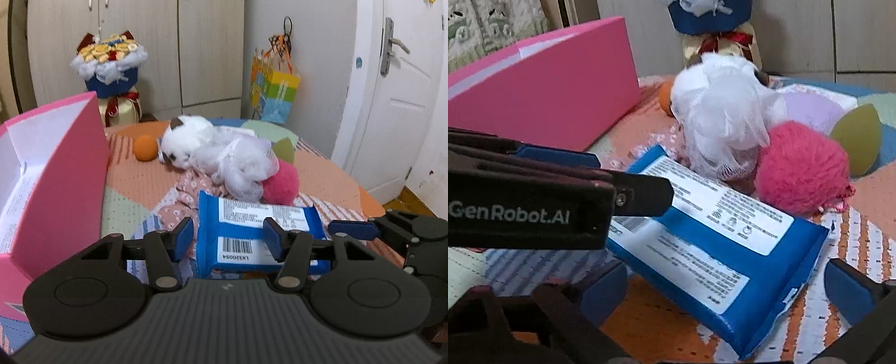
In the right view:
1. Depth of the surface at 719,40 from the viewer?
It's 774 mm away.
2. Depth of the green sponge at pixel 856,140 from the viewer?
It's 219 mm away.
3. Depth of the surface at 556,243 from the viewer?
It's 95 mm away.
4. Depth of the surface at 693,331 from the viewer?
It's 154 mm away.
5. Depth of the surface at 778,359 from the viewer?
It's 131 mm away.
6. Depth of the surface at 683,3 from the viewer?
It's 679 mm away.
